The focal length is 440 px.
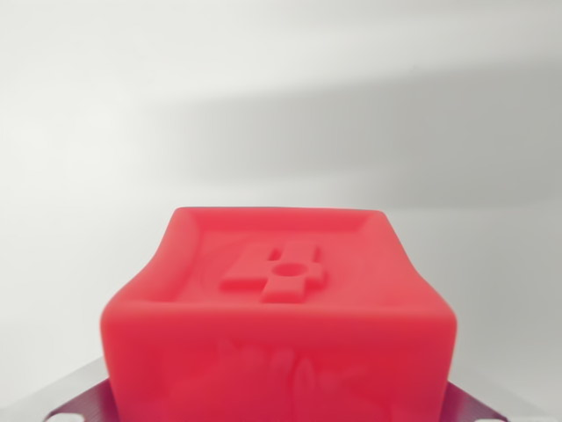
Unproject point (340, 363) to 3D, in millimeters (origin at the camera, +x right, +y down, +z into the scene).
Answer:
(8, 24, 72)

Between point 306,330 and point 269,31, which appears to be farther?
point 269,31

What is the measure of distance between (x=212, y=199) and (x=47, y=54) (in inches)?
4.13

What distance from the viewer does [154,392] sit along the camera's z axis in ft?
0.251

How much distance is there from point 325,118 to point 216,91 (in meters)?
0.056

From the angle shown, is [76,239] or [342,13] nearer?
[342,13]

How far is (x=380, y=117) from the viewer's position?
0.225m

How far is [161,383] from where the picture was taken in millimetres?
75

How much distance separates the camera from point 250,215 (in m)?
0.101

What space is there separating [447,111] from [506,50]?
3.8cm

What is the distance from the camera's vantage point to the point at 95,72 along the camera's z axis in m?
0.219

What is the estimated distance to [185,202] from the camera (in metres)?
0.237

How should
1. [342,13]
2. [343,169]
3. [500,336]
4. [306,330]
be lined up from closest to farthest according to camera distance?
[306,330], [342,13], [343,169], [500,336]

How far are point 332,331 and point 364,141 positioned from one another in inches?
6.75

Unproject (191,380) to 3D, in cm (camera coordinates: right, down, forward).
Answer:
(-1.6, 2.8, 7.4)

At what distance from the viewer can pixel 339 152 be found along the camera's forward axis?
0.755ft

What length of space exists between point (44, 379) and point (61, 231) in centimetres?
9.6

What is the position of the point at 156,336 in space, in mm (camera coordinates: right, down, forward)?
(-21, 20, 71)

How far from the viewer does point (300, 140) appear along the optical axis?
0.228 metres

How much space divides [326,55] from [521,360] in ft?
0.680

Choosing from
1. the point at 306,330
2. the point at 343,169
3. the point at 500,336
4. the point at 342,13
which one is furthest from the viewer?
the point at 500,336

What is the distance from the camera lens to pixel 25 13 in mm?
212

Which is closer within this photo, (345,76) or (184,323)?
(184,323)
